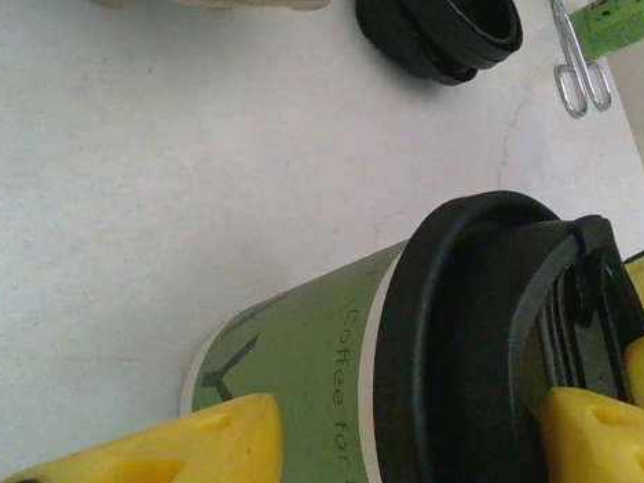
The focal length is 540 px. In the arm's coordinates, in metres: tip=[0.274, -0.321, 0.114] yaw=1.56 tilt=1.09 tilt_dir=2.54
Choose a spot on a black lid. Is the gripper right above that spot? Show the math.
Black lid: pixel (468, 372)
Where the gripper would land: (408, 420)
Gap right in the image: about 0.000 m
Gap up in the image: about 0.007 m
Image right, in the arm's axes = (cos(yaw), sin(yaw)) = (cos(1.56), sin(1.56)) = (0.011, 1.000)
Image up, in the arm's axes = (-sin(yaw), cos(yaw)) = (-1.000, 0.011)
Move = gap right * image right + gap up * image up = 0.000 * (0.011, 1.000) + 0.007 * (-1.000, 0.011) = (-0.007, 0.000) m
New position = tip + move = (0.274, -0.321) + (-0.007, 0.000) = (0.267, -0.321) m
Distance to move = sqrt((-0.007)^2 + 0.000^2) = 0.007 m
Lined up (within 0.02 m)? 0.007 < 0.02, so yes
